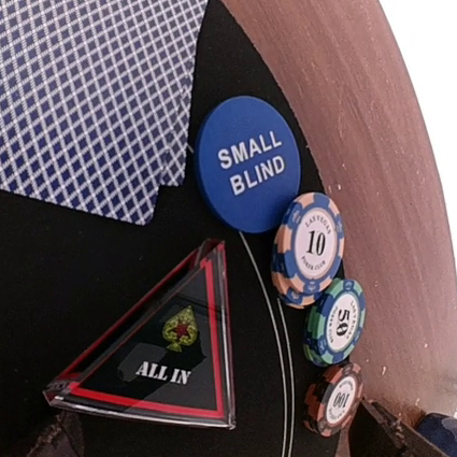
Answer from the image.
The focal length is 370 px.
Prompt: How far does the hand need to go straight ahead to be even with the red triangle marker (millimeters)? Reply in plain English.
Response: Around 18 mm forward.

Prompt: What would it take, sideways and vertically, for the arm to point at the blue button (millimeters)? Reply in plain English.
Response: Move 10 mm right and 62 mm up to align with the blue button.

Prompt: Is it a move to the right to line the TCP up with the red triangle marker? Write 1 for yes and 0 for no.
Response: 0

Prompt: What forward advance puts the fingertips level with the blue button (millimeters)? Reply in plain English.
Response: Estimated 61 mm.

